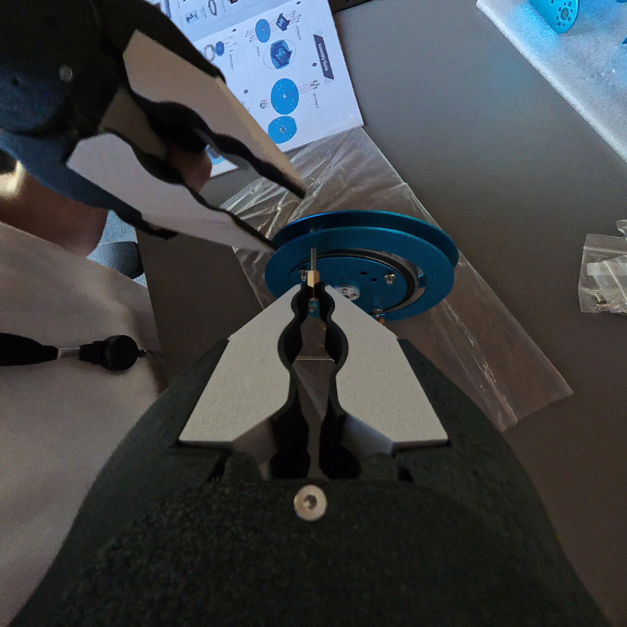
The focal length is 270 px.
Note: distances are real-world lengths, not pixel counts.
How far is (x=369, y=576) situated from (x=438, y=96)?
0.361 metres

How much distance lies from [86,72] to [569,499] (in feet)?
1.200

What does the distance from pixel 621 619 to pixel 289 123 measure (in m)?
0.470

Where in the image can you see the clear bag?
(465,342)

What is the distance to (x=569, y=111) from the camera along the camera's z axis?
23.9cm

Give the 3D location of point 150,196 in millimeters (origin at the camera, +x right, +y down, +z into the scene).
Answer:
(-78, -55, 130)

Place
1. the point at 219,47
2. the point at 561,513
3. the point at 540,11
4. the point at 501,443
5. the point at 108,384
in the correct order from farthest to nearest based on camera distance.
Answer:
the point at 219,47 > the point at 540,11 > the point at 108,384 > the point at 561,513 > the point at 501,443

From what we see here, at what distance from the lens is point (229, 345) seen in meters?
0.093

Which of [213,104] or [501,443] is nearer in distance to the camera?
[501,443]

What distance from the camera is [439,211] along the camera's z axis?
0.244m

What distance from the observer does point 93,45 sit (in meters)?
0.122

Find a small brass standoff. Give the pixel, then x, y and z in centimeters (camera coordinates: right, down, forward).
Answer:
[311, 280], at (-0.1, -1.7, 13.9)

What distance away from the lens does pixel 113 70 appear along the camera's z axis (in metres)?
0.129

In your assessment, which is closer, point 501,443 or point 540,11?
point 501,443

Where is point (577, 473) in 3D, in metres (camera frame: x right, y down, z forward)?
(0.180, 0.109, 0.182)

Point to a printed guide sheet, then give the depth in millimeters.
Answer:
[290,80], 313 millimeters

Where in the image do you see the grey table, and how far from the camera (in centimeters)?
[482,150], 24.8 centimeters

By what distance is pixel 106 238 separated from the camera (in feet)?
1.688

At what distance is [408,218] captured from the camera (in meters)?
0.131

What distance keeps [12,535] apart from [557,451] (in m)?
0.347

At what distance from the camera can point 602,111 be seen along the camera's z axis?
0.753 ft
